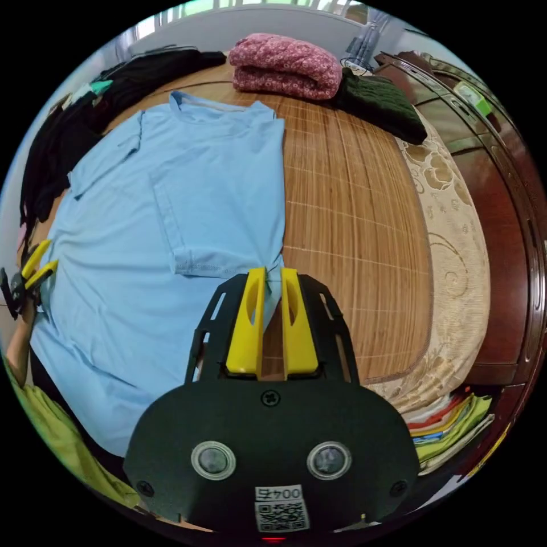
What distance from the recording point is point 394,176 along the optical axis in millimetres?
249

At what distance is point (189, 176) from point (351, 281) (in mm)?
285

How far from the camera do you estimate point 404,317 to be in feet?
0.67

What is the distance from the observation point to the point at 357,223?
0.22 m

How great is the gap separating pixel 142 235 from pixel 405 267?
1.398ft

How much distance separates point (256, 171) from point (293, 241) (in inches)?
4.79

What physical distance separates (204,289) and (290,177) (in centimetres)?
20.8

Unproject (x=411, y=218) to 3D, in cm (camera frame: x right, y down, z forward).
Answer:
(28.0, -11.8, 23.6)

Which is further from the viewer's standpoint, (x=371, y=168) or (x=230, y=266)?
(x=371, y=168)

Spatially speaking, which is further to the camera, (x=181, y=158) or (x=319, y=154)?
(x=319, y=154)

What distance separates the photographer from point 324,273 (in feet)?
0.67

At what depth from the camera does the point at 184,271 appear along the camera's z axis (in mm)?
176

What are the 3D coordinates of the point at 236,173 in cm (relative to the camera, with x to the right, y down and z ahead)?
(-5.3, -14.6, 19.3)

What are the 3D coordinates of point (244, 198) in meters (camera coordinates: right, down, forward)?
(-0.040, -0.104, 0.195)

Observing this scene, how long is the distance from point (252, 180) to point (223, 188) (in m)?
0.04

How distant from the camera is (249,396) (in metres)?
0.04

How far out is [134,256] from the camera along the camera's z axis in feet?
0.57

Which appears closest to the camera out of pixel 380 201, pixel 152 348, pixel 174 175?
pixel 152 348

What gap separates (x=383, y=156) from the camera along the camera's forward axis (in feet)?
0.84

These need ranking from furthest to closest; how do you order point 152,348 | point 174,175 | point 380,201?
point 380,201
point 174,175
point 152,348

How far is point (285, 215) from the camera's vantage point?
209mm

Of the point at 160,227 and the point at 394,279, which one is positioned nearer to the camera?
the point at 160,227

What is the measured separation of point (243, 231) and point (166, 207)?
127mm
